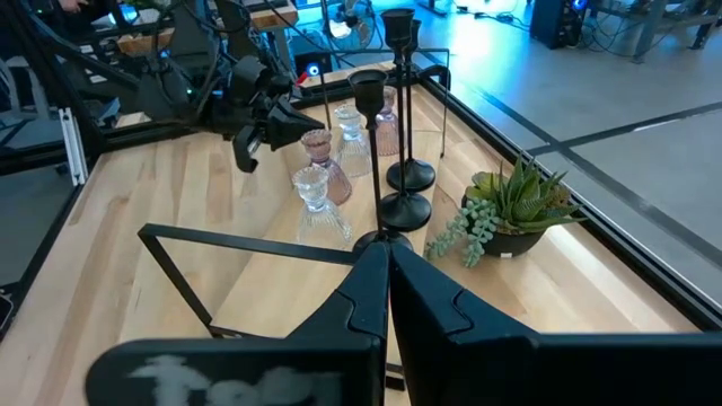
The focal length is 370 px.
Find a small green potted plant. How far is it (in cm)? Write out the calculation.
Location: (514, 204)
Edges: (442, 232), (567, 190)
Apparent size = sqrt((567 - 442)**2 + (232 - 190)**2) = 132 px
Real size ~ 14.7 cm
Distance from the camera = focal length * real size / apparent size = 370 * 14.7 / 132 = 41.2 cm
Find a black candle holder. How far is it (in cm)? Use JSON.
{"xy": [367, 80], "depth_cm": 37.0}
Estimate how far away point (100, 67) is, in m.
0.693
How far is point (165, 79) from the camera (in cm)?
44.3
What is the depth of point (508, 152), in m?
0.606
